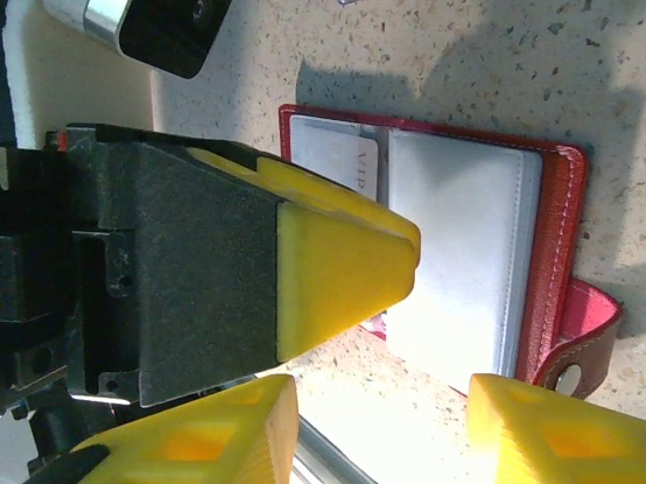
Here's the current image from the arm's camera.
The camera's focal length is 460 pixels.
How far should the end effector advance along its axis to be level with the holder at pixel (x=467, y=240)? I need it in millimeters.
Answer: ~72 mm
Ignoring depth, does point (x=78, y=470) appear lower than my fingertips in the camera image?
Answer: yes
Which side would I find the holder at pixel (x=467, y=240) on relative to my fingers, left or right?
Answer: right
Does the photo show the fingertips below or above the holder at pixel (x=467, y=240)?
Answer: below
